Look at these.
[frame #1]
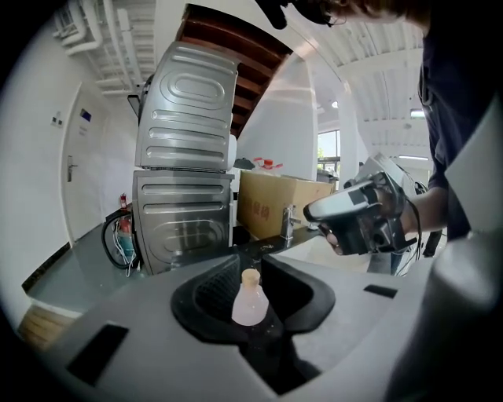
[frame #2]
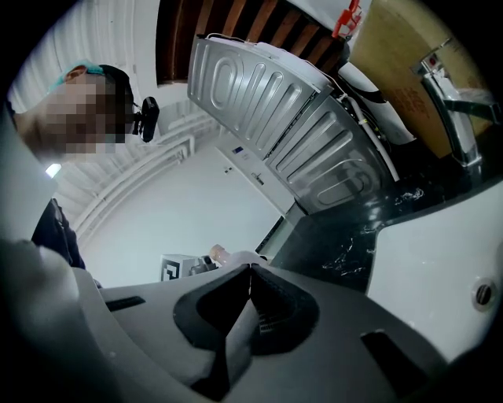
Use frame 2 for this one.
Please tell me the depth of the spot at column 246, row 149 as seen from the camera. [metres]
roughly 2.60 m

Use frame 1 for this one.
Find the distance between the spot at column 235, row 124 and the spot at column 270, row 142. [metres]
roughly 0.75 m

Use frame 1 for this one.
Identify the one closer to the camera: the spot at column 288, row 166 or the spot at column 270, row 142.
the spot at column 288, row 166

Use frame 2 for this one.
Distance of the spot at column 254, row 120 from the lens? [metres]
roughly 0.55 m

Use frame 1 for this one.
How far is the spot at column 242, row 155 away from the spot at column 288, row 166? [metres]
roughly 1.06 m

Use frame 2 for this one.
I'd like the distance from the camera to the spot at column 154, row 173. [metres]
roughly 1.62 m

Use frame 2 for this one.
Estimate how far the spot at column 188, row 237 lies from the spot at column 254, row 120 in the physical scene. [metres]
roughly 1.74 m

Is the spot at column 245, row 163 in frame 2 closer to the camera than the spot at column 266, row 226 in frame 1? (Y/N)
N

